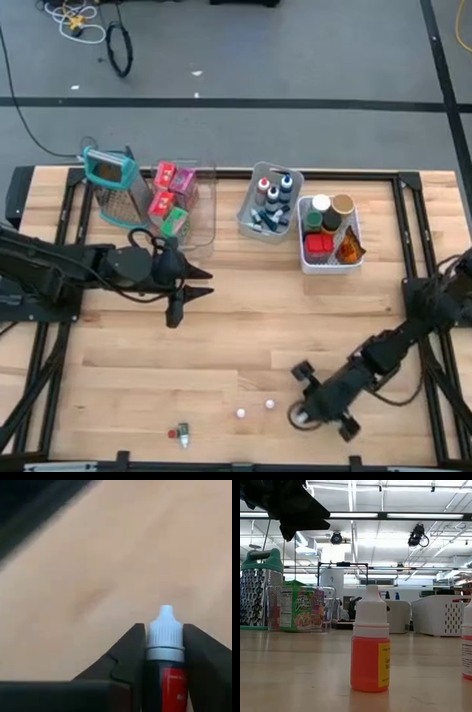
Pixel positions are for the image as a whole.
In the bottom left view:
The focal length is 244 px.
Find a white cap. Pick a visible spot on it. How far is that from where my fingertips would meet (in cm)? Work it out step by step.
Where the fingertips would meet: at (168, 632), depth ≈ 10.9 cm
White cap: at (165, 629), depth ≈ 9.4 cm
Forward = object depth − fingertip depth = 9.4 − 10.9 = -1.5 cm
Right of the fingertips ≈ -0.3 cm
Down from the fingertips ≈ -0.4 cm
Distance = √(forward² + right² + down²) = √((-1.5)² + (-0.3)² + (-0.4)²) = 1.6 cm
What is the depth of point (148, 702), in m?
0.085
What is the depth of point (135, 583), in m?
0.122
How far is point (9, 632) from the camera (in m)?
0.115
